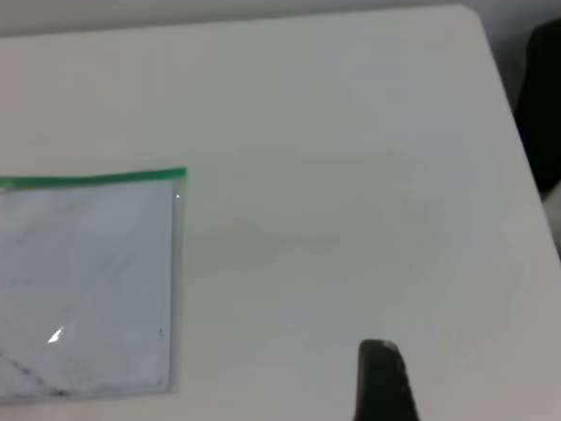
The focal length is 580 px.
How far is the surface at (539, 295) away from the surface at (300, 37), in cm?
~39 cm

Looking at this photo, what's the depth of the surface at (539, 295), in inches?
~21 in

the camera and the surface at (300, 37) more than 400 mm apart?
yes

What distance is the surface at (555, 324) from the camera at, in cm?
~52 cm

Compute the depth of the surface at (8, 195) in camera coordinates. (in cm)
~61 cm

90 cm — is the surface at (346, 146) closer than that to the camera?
yes

